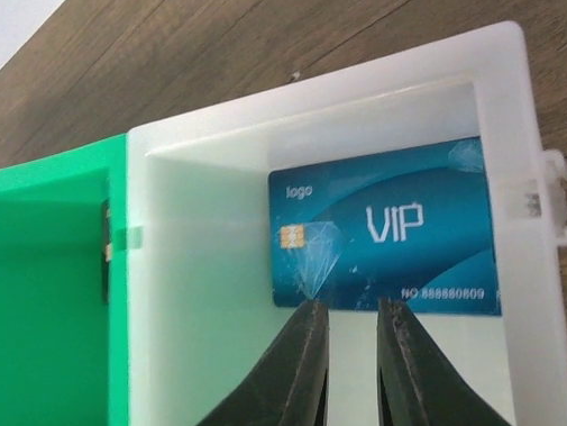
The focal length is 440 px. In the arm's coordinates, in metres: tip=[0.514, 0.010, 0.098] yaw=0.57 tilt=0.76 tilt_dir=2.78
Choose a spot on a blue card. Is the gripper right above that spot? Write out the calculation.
Blue card: pixel (394, 225)
Spot straight below the gripper: (436, 296)
Gap right in the image ≈ -0.014 m
Gap up in the image ≈ 0.023 m
Image right, in the arm's axes = (cos(yaw), sin(yaw)) = (cos(0.57), sin(0.57)) = (0.842, 0.540)
Image up, in the arm's axes = (-sin(yaw), cos(yaw)) = (-0.540, 0.842)
Move = gap right × image right + gap up × image up = -0.014 × (0.842, 0.540) + 0.023 × (-0.540, 0.842) = (-0.024, 0.012) m
New position = tip + move = (0.514, 0.010) + (-0.024, 0.012) = (0.490, 0.022) m
Distance to move = √((-0.024)² + 0.012²) = 0.027 m
Lined up (within 0.02 m)? 0.027 ≥ 0.02, so no
